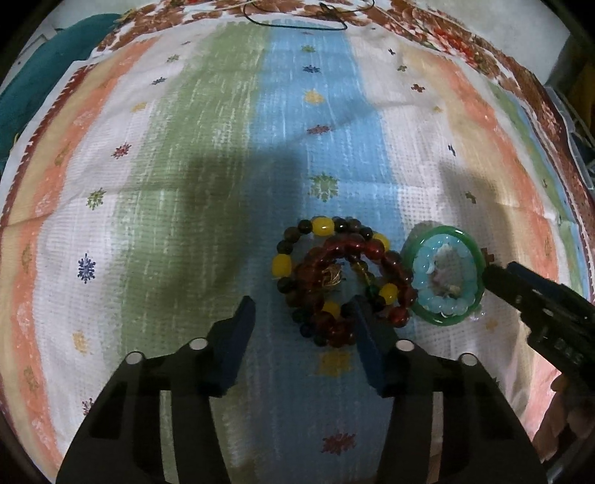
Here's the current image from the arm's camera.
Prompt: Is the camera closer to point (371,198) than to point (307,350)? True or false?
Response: False.

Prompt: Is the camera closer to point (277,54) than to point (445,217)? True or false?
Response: False.

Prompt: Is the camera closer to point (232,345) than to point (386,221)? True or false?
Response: True.

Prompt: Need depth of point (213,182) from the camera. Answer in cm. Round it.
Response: 15 centimeters.

